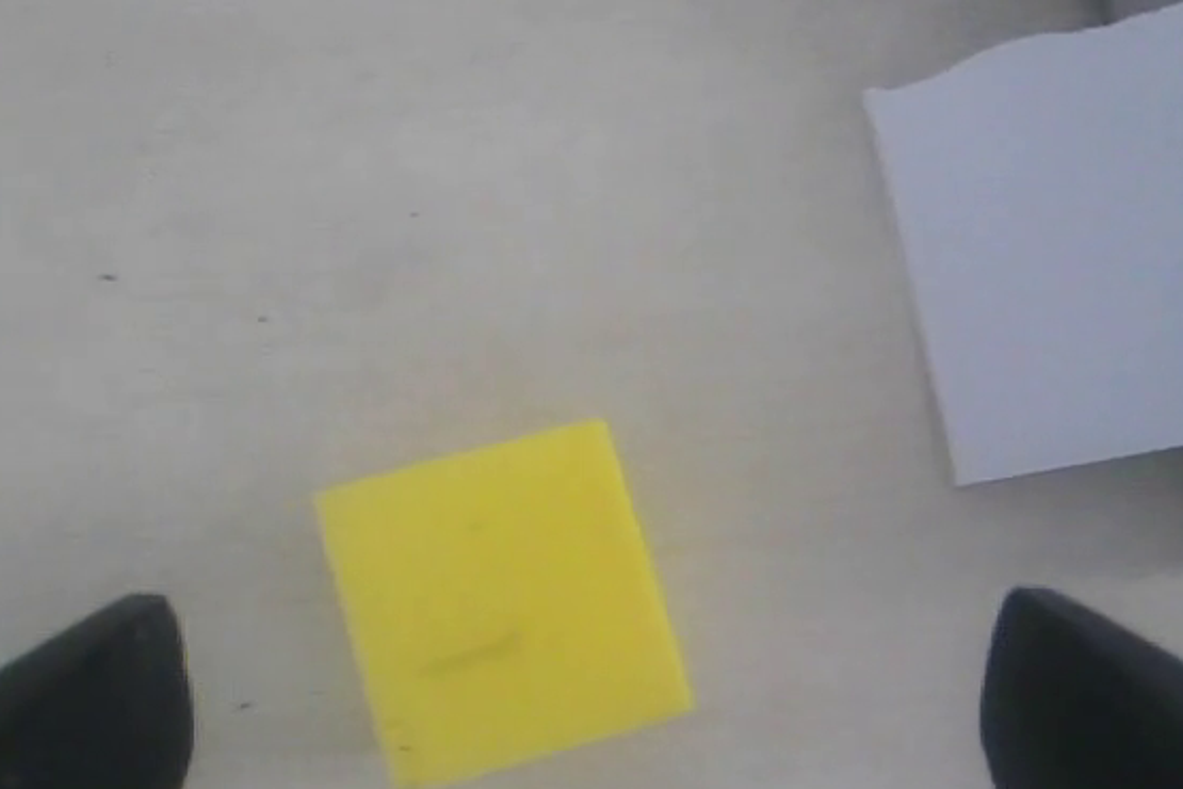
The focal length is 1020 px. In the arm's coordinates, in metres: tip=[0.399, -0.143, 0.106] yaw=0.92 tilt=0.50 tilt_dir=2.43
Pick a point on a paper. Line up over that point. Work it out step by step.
Paper: pixel (1083, 180)
Going straight down, the gripper lands at: (557, 670)
Gap right in the image ≈ 0.126 m
Gap up in the image ≈ 0.119 m
Image right, in the arm's axes = (cos(yaw), sin(yaw)) = (cos(0.92), sin(0.92)) = (0.606, 0.796)
Image up, in the arm's axes = (-sin(yaw), cos(yaw)) = (-0.796, 0.606)
Move = gap right * image right + gap up * image up = 0.126 * (0.606, 0.796) + 0.119 * (-0.796, 0.606) = (-0.018, 0.172) m
Goal = tip + move = (0.399, -0.143) + (-0.018, 0.172) = (0.381, 0.029) m
Distance to move = sqrt((-0.018)^2 + 0.172^2) = 0.173 m
Lined up to begin with (within 0.02 m)? 0.173 >= 0.02, so no
